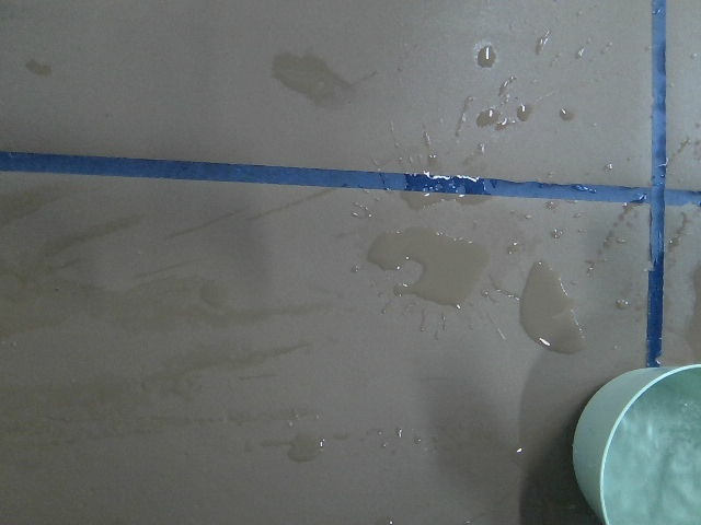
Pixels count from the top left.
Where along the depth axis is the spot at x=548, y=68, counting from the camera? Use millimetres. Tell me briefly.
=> Roughly 304 mm.
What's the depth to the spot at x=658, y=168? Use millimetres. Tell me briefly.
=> 316 mm, roughly.
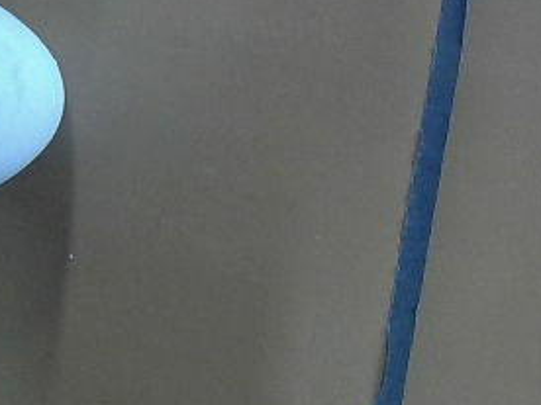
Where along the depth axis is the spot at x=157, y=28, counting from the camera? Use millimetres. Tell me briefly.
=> Roughly 332 mm.
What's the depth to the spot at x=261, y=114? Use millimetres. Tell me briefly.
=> 330 mm, roughly.
